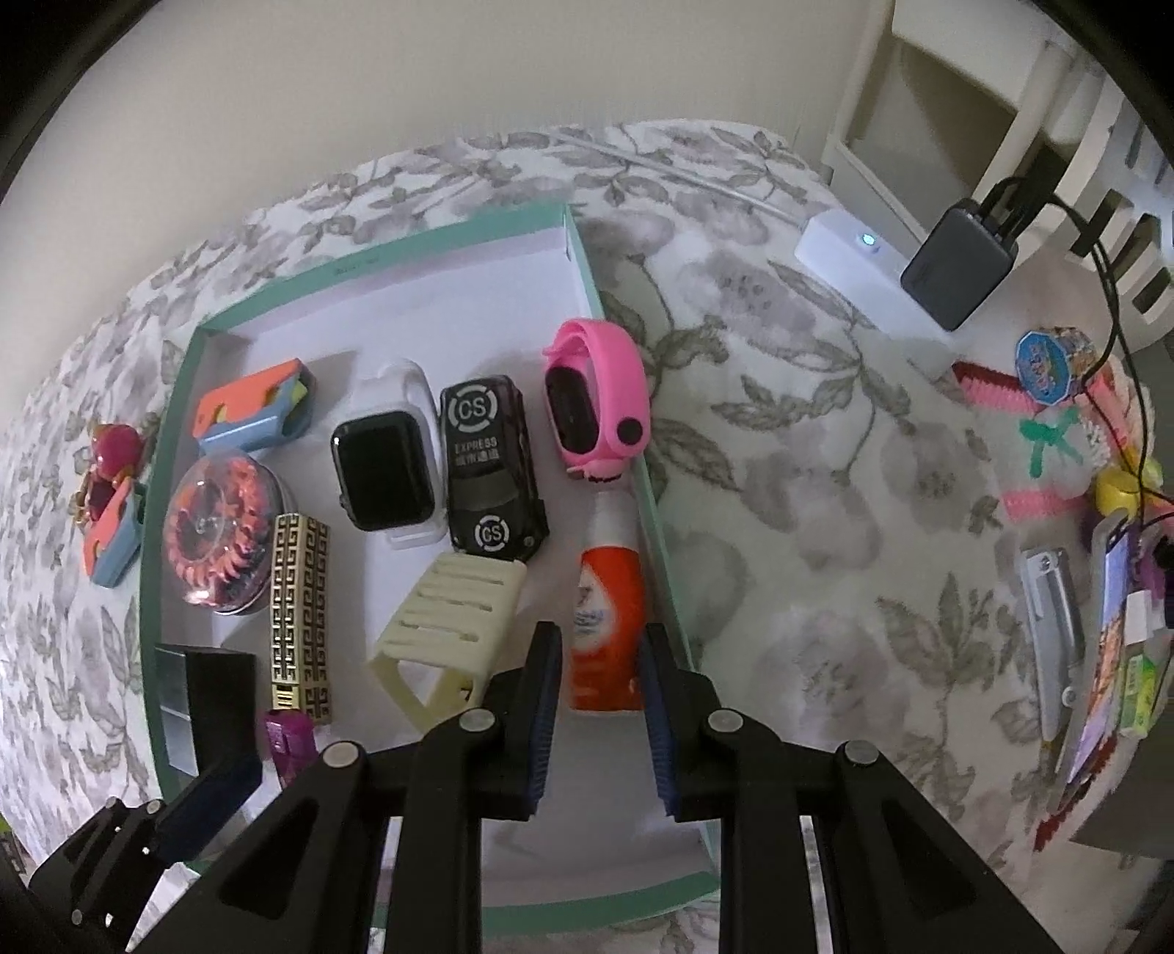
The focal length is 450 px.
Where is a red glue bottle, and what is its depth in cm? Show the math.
Position in the image: (609, 607)
Opposite edges: (577, 598), (644, 601)
Span in pixels = sqrt((644 - 577)**2 + (601 - 598)**2) = 67 px
Actual span ~ 2.0 cm
Depth = focal length * actual span / span in pixels = 450 * 2.0 / 67 = 13.4 cm
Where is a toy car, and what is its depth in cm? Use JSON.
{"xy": [495, 508], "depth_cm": 14.8}
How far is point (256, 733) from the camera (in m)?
0.14
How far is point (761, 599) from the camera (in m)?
0.16
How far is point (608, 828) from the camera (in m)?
0.13
